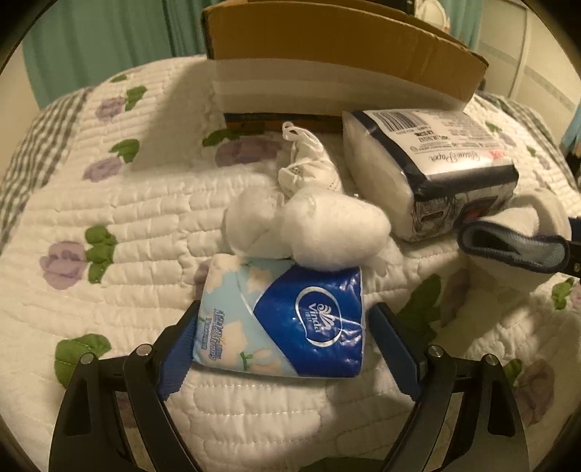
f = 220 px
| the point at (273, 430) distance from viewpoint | 8 centimetres |
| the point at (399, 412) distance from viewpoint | 8 centimetres |
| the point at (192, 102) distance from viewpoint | 18 centimetres |
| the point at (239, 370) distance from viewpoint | 8 centimetres |
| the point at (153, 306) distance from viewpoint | 10 centimetres |
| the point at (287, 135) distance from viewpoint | 12 centimetres |
